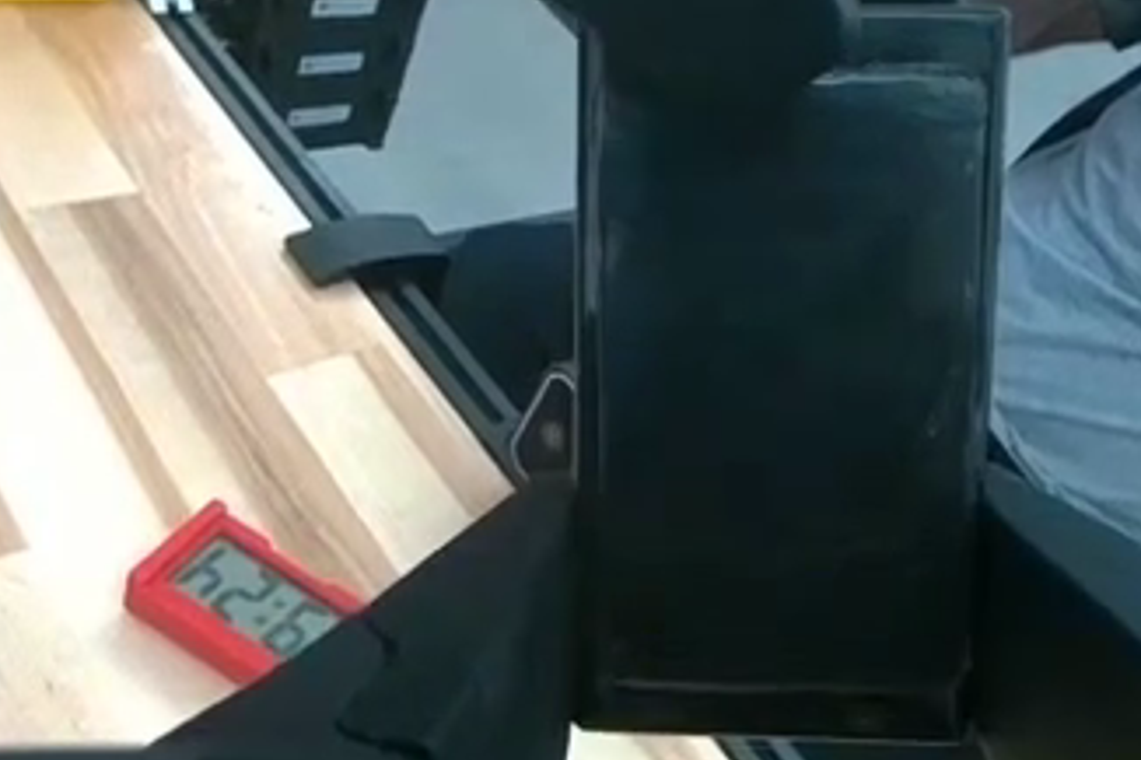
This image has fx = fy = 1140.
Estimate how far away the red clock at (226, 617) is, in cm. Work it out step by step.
Actual span ≈ 3.5 cm
Edges: (200, 656), (275, 547)
Apparent span = √((275 − 200)² + (656 − 547)²) = 132 px
Depth = focal length × actual span ÷ apparent span = 1140 × 3.5 ÷ 132 = 30.2 cm
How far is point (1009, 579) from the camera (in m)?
0.090
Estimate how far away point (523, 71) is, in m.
2.446
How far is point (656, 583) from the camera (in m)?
0.097
